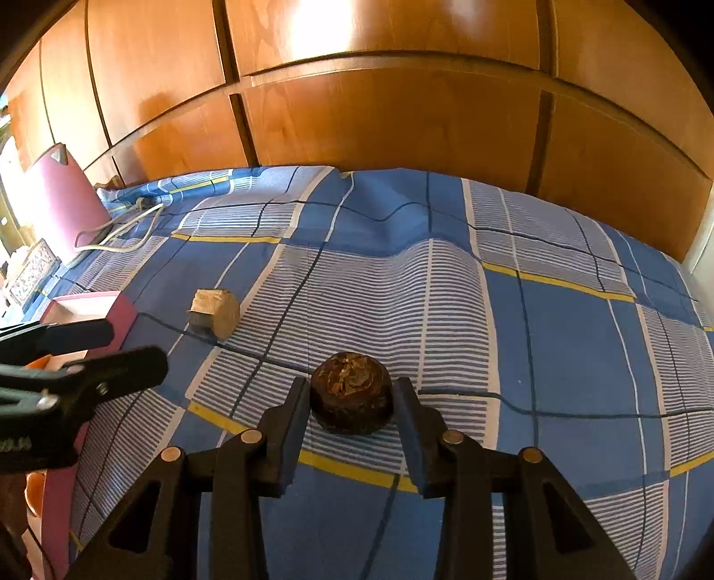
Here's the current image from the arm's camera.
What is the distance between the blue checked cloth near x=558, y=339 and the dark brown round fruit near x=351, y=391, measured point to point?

~14 centimetres

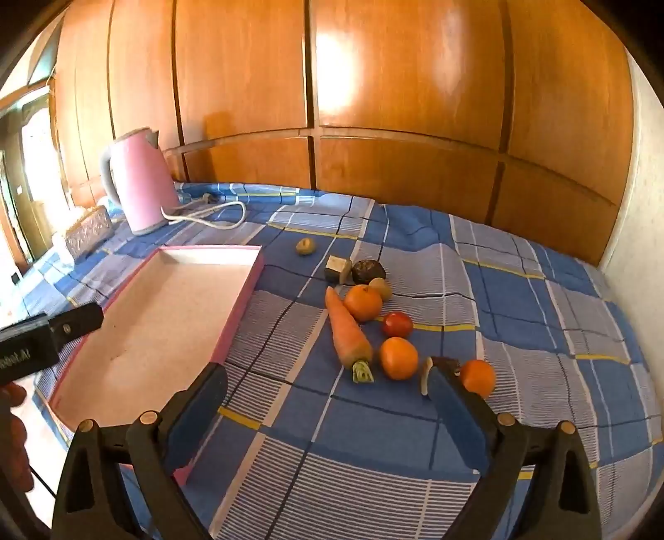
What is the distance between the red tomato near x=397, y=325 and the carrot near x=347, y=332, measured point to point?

~5 centimetres

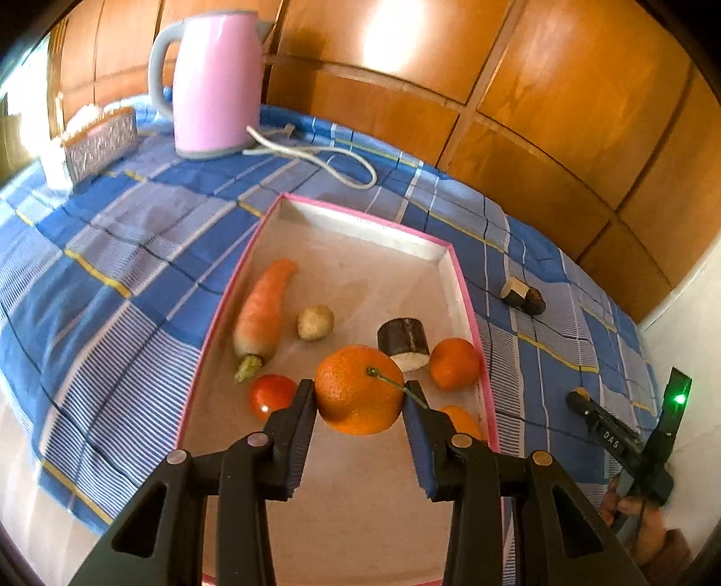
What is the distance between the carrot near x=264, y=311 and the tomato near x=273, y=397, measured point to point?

~5 centimetres

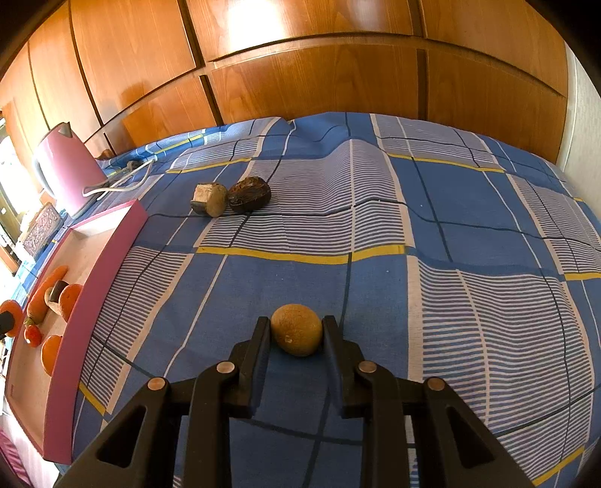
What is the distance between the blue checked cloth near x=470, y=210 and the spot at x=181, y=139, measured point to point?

~53 centimetres

